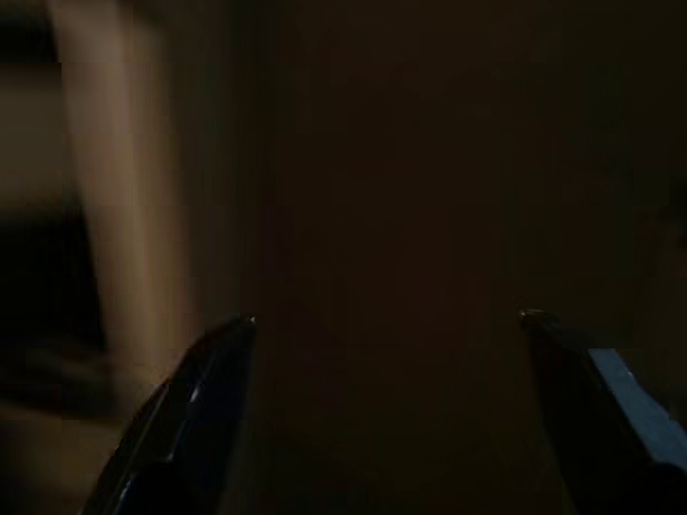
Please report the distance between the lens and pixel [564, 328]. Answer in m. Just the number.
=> 0.092
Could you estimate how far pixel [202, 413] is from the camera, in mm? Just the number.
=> 77
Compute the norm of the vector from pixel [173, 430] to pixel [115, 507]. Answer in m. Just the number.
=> 0.012
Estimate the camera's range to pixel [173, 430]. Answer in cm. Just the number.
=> 7.1
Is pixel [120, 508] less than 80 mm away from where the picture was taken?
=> yes
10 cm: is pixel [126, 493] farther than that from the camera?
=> no
